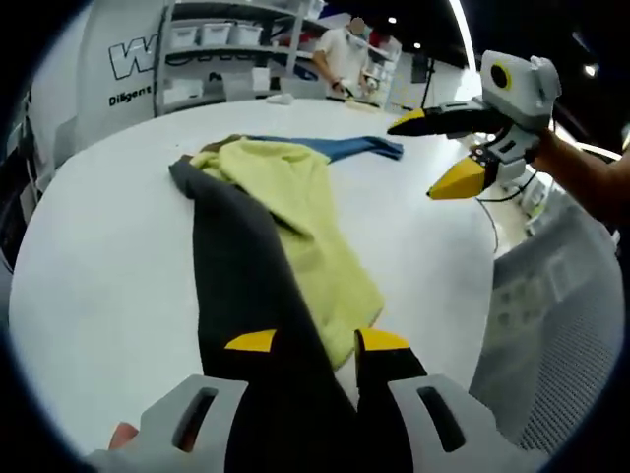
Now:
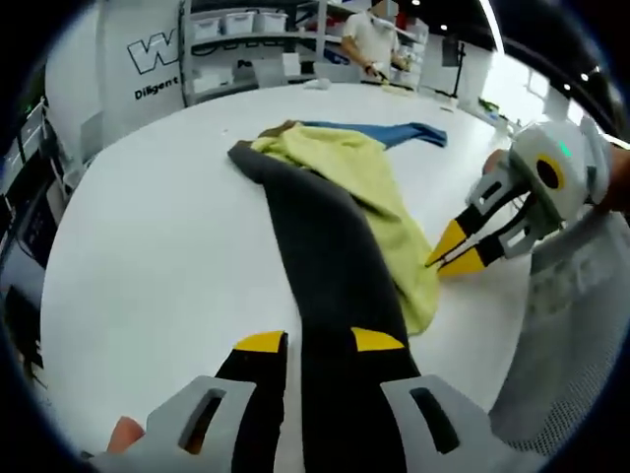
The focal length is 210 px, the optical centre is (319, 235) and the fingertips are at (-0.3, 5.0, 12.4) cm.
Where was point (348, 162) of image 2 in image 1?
[280, 176]
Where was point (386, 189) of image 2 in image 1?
[315, 205]
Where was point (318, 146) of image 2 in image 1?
[255, 160]
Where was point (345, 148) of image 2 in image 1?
[282, 162]
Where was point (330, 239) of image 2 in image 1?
[239, 258]
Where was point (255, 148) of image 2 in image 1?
[193, 163]
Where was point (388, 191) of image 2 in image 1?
[317, 207]
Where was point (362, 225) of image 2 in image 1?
[272, 243]
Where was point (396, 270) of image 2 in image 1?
[305, 293]
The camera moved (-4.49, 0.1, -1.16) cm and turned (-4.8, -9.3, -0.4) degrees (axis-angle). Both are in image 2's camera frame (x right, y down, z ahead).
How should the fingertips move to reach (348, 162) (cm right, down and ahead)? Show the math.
Match in image 1: (280, 176)
Lens distortion: too large to triangulate
Estimated depth: about 26.2 cm
Right of the camera: about 3.9 cm
Down from the camera: about -9.7 cm
From the fingertips = (right, down, depth) - fingertips = (3.9, -9.7, 26.2) - (-0.3, 5.0, 12.4) = (4.2, -14.7, 13.8) cm
Between the fingers? no
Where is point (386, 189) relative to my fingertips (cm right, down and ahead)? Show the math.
Match in image 1: (315, 205)
Lens distortion: too large to triangulate
Estimated depth: about 23.9 cm
Right of the camera: about 8.0 cm
Down from the camera: about -5.6 cm
From the fingertips = (right, down, depth) - fingertips = (8.0, -5.6, 23.9) - (-0.3, 5.0, 12.4) = (8.3, -10.6, 11.5) cm
Between the fingers? no
